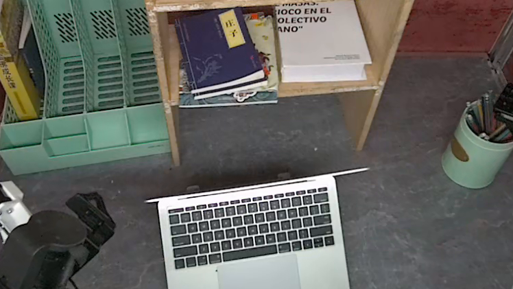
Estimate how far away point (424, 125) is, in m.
1.104
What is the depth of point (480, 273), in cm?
89.3
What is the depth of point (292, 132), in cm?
108.7
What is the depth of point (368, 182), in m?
1.013
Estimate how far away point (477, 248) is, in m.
0.924
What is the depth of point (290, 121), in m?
1.107
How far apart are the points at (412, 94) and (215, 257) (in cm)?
61.9
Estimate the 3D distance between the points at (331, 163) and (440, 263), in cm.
27.4
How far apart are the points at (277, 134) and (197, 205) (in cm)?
31.2
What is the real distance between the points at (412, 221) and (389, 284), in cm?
13.9
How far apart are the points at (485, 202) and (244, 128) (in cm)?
51.2
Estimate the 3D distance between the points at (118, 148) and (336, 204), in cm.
45.2
